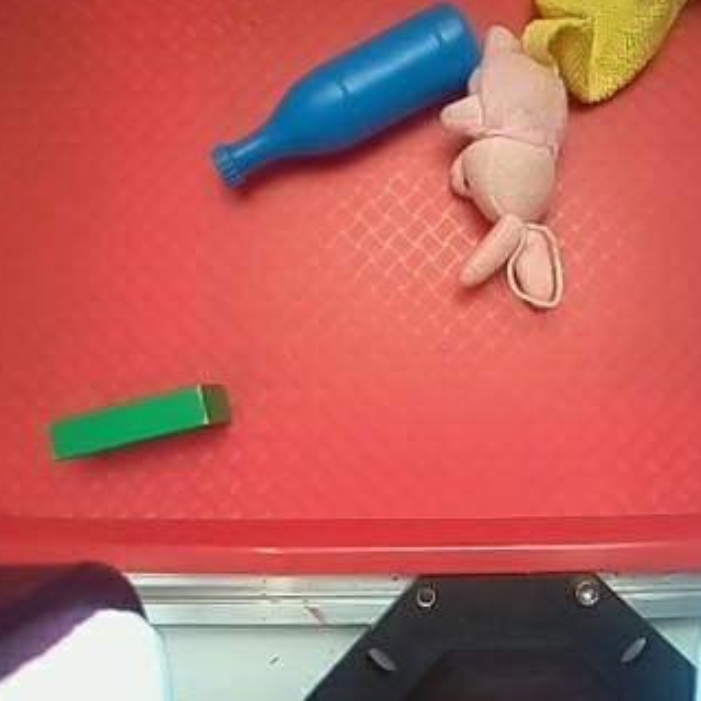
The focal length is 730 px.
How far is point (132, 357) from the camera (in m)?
0.299
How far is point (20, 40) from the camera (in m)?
0.315
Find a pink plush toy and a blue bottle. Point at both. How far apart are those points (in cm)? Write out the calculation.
Pink plush toy: at (513, 110), depth ≈ 26.6 cm
Blue bottle: at (420, 62), depth ≈ 27.8 cm
Gap in the image plane ≈ 4.1 cm
Depth gap = 27.8 - 26.6 = 1.2 cm
Total distance = √(gap in the image plane² + depth gap²) = √(4.1² + 1.2²) = 4.3 cm
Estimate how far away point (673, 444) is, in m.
0.288
